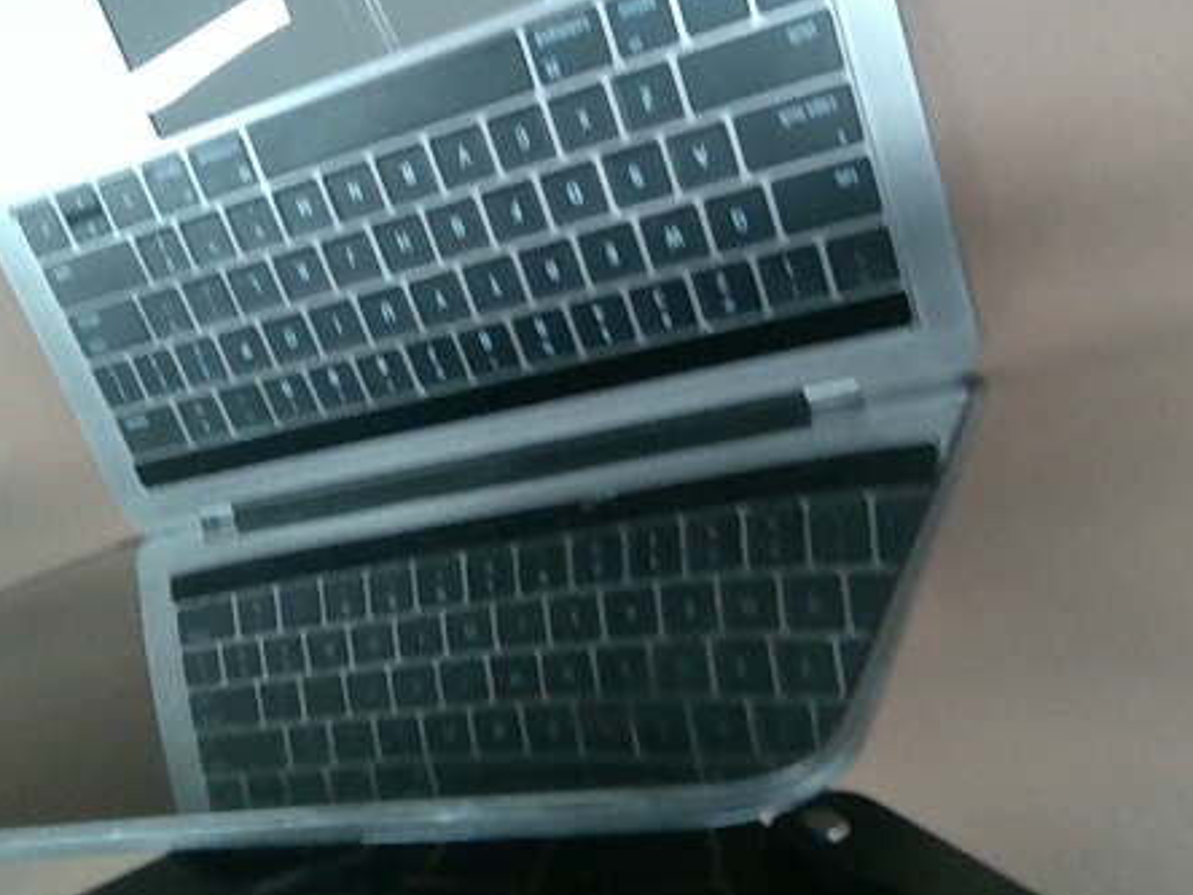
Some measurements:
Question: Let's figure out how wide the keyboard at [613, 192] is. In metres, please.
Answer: 0.102 metres

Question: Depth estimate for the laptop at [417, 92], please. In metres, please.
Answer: 0.287 metres

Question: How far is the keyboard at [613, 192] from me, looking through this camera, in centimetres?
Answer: 28.1 centimetres

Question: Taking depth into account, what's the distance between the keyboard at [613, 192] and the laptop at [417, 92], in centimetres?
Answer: 6.2 centimetres

